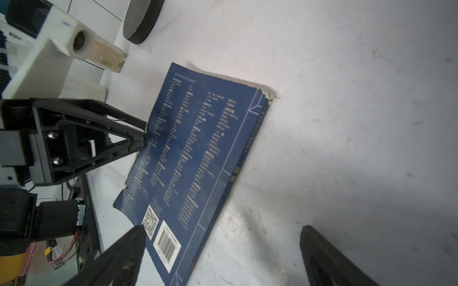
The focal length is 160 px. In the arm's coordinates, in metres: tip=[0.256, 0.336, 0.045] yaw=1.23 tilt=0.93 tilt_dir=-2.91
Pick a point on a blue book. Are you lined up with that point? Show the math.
Blue book: at (209, 112)
Where the gripper would land if it went straight down: (246, 226)
Gap right in the image ≈ -0.030 m
Gap up in the image ≈ 0.089 m
Image right, in the arm's axes = (cos(yaw), sin(yaw)) = (cos(1.23), sin(1.23)) = (0.334, 0.942)
Image up, in the arm's axes = (-sin(yaw), cos(yaw)) = (-0.942, 0.334)
Move = gap right · image right + gap up · image up = -0.030 · (0.334, 0.942) + 0.089 · (-0.942, 0.334) = (-0.094, 0.001) m
Target = tip + move = (0.256, 0.336) + (-0.094, 0.001) = (0.162, 0.337) m
Distance to move = √((-0.094)² + 0.001²) = 0.094 m
Lined up (within 0.02 m)? 0.094 ≥ 0.02, so no
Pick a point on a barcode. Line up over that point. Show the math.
Barcode: at (167, 246)
Where the gripper would land if it went straight down: (246, 226)
Gap right in the image ≈ -0.085 m
Gap up in the image ≈ -0.025 m
Image right, in the arm's axes = (cos(yaw), sin(yaw)) = (cos(1.23), sin(1.23)) = (0.334, 0.942)
Image up, in the arm's axes = (-sin(yaw), cos(yaw)) = (-0.942, 0.334)
Move = gap right · image right + gap up · image up = -0.085 · (0.334, 0.942) + (-0.025) · (-0.942, 0.334) = (-0.005, -0.088) m
Target = tip + move = (0.256, 0.336) + (-0.005, -0.088) = (0.251, 0.248) m
Distance to move = √((-0.005)² + (-0.088)²) = 0.088 m
Lined up to begin with (within 0.02 m)? 0.088 ≥ 0.02, so no
